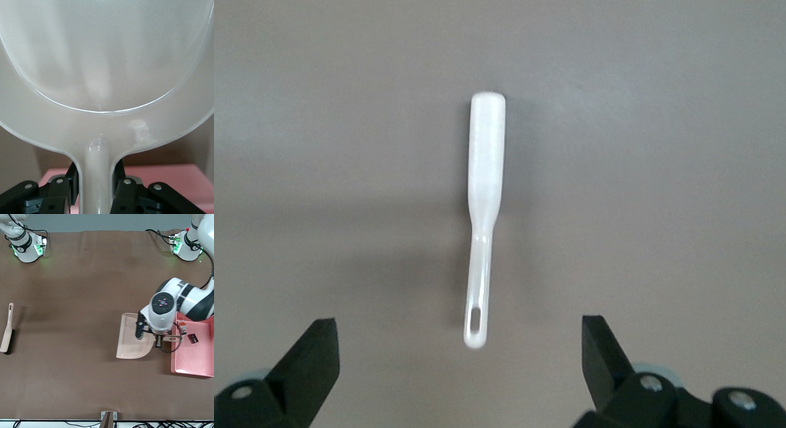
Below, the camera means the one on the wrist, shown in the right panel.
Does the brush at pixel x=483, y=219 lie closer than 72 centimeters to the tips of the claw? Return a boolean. True
